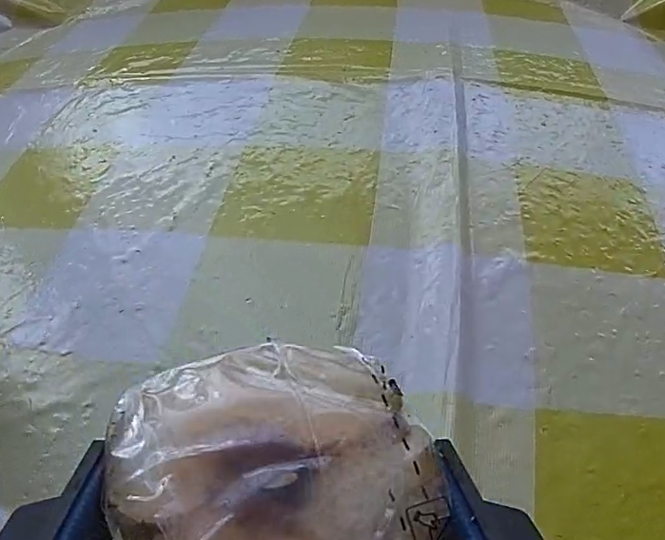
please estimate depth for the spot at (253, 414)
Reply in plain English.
Looking through the camera, the spot at (253, 414) is about 105 mm away.
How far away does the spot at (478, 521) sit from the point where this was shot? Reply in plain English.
The spot at (478, 521) lies at roughly 90 mm from the camera.
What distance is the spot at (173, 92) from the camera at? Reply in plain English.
The distance between the camera and the spot at (173, 92) comes out to 283 mm.
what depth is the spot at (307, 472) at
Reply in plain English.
From where the picture was taken, the spot at (307, 472) is about 98 mm away.
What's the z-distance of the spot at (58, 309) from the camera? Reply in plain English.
From the lens, the spot at (58, 309) is about 185 mm away.
